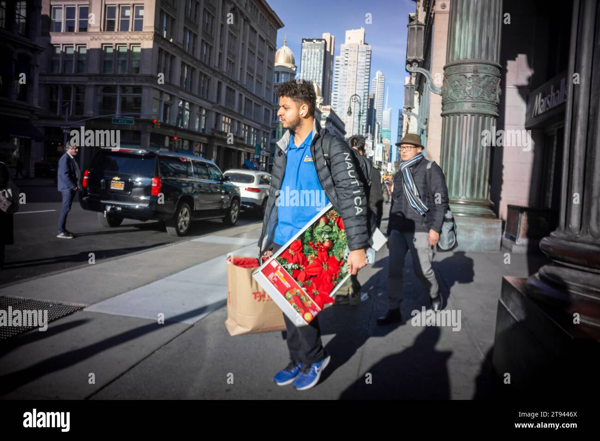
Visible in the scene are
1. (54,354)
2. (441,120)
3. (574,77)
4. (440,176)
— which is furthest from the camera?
(441,120)

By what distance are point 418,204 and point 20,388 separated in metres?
3.84

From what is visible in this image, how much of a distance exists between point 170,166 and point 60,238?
9.41ft

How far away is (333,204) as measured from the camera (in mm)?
2871

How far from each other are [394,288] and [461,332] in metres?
0.78

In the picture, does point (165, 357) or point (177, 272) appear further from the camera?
point (177, 272)

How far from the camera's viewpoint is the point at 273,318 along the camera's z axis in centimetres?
304

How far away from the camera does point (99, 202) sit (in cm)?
991

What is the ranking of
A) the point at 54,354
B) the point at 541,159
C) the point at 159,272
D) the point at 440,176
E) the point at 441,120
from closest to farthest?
the point at 54,354, the point at 440,176, the point at 159,272, the point at 541,159, the point at 441,120

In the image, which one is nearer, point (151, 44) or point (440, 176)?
point (440, 176)

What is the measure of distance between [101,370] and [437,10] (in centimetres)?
1566

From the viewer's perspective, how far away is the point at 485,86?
9188 mm

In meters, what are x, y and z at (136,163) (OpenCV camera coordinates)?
(-3.77, -1.30, 9.82)

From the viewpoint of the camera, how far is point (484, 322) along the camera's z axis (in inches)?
179

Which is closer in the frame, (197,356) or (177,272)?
(197,356)

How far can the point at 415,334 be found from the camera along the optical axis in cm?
420

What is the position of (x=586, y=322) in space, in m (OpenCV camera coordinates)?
(1.64, 0.59, 2.45)

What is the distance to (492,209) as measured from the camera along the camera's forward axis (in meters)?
11.0

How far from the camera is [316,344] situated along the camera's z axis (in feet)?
9.85

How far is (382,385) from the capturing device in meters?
3.12

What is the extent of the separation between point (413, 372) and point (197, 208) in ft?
29.3

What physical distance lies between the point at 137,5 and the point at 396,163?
2991 centimetres
